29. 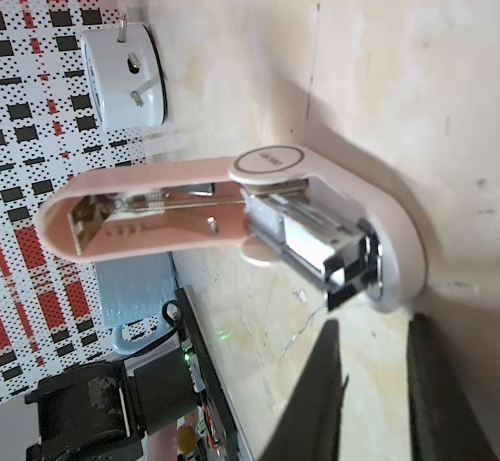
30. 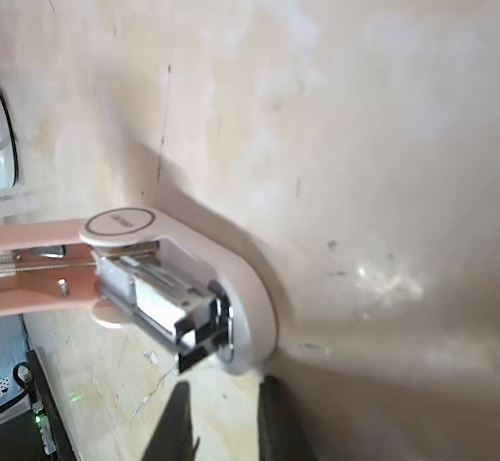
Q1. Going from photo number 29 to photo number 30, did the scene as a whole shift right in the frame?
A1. no

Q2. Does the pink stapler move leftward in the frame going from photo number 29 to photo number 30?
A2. yes

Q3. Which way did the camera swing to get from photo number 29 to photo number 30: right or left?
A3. right

